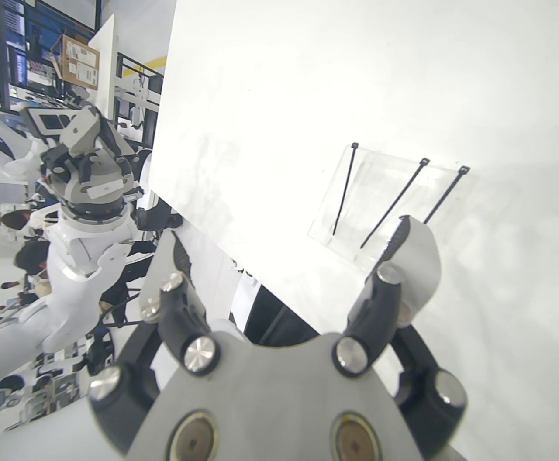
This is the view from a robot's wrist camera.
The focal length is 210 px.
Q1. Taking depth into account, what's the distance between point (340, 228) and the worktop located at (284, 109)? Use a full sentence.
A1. The real-world distance between point (340, 228) and the worktop located at (284, 109) is approximately 0.183 meters.

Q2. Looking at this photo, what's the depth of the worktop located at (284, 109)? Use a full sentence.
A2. The camera sees the worktop located at (284, 109) at a depth of 0.272 meters.

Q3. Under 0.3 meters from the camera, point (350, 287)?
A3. Yes.

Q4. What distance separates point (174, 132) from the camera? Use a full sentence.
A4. Point (174, 132) appears at a camera distance of 0.486 meters.

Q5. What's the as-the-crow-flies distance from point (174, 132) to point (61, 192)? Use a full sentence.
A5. Point (61, 192) lies at a distance from point (174, 132) of about 0.318 meters.

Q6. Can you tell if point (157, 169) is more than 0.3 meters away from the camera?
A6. Yes.

